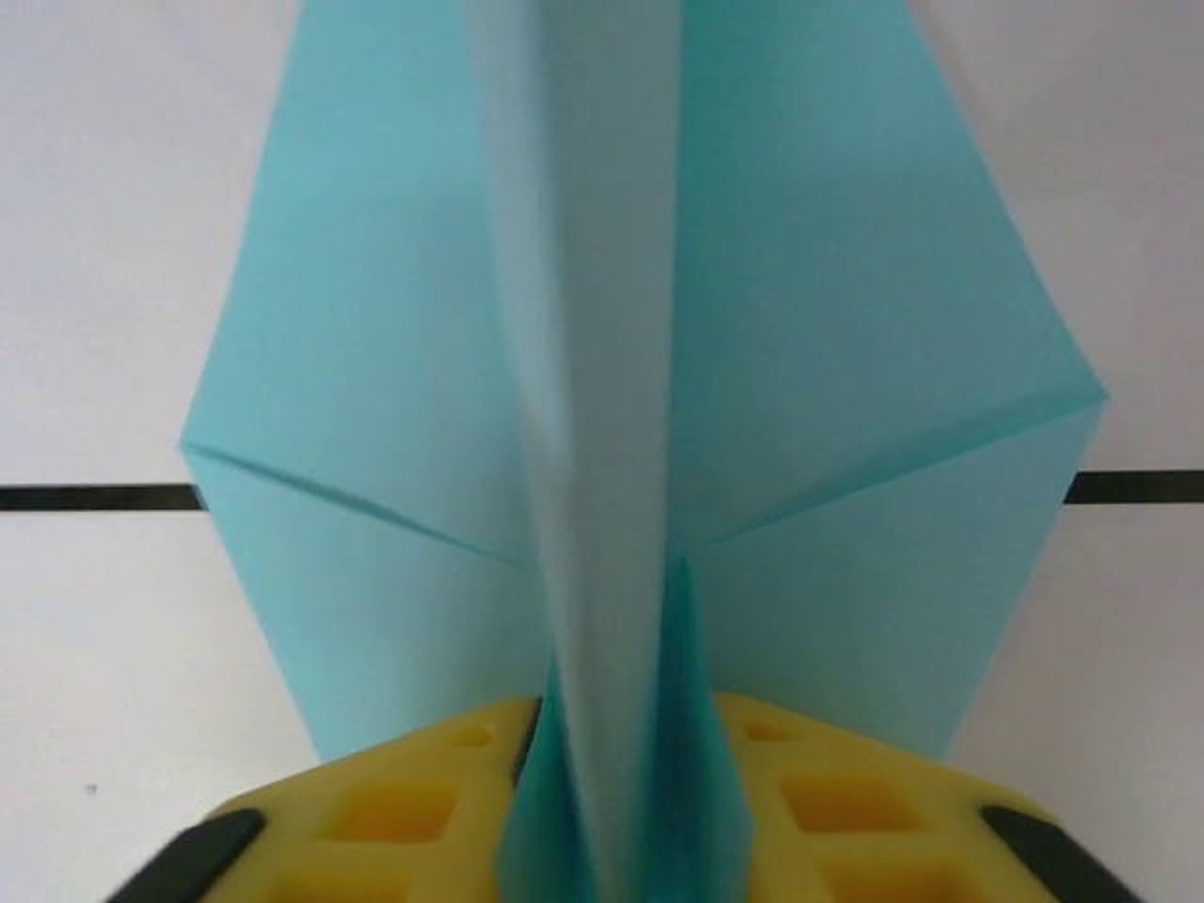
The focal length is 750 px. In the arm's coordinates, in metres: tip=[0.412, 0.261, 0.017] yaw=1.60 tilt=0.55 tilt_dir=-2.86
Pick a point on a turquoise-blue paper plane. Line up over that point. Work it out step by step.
Turquoise-blue paper plane: at (875, 396)
Spot straight below the gripper: (618, 732)
Error right in the image ≈ 0.032 m
Error up in the image ≈ 0.041 m
Image right, in the arm's axes = (cos(yaw), sin(yaw)) = (cos(1.60), sin(1.60)) = (-0.029, 1.000)
Image up, in the arm's axes = (-sin(yaw), cos(yaw)) = (-1.000, -0.029)
Move = error right · image right + error up · image up = 0.032 · (-0.029, 1.000) + 0.041 · (-1.000, -0.029) = (-0.042, 0.031) m
New position = tip + move = (0.412, 0.261) + (-0.042, 0.031) = (0.370, 0.292) m
Length of the move = √((-0.042)² + 0.031²) = 0.052 m
Lined up before the move (within 0.02 m)? 0.052 ≥ 0.02, so no
